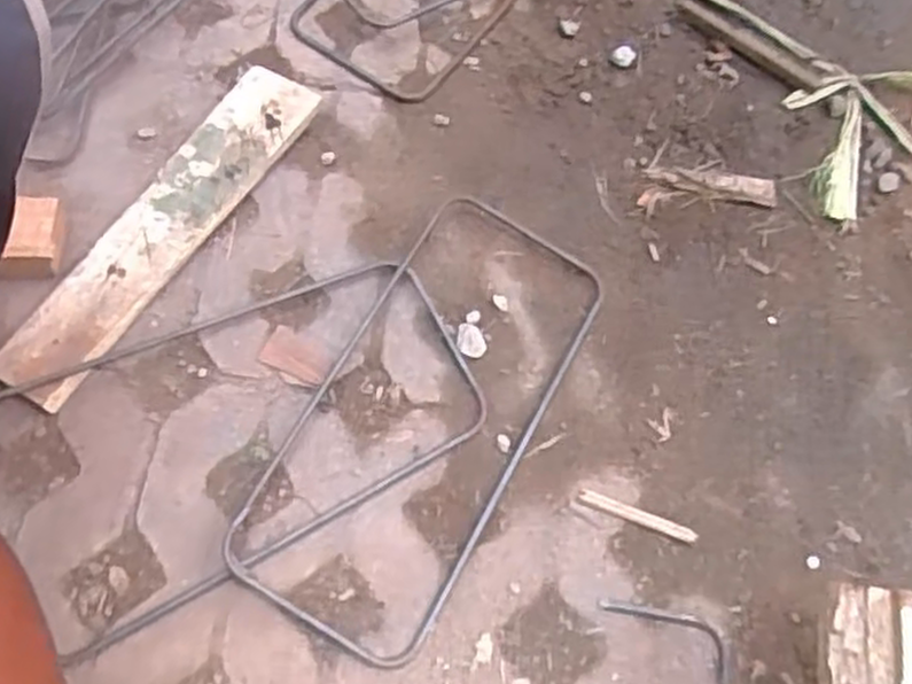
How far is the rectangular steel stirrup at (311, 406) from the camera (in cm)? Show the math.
Endpoints: (538, 233), (302, 625)
True size ≈ 35.3 cm
Size in the image = √((538 − 302)² + (625 − 233)²) = 458 px
Focal length ≈ 880 px
Distance from the camera = focal length × true size / size in the image = 880 × 35.3 / 458 = 67.8 cm
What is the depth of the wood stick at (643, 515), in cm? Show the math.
Endpoints: (577, 494), (698, 540)
True size ≈ 9.6 cm
Size in the image = √((698 − 577)² + (540 − 494)²) = 129 px
Distance from the camera = focal length × true size / size in the image = 880 × 9.6 / 129 = 65.5 cm
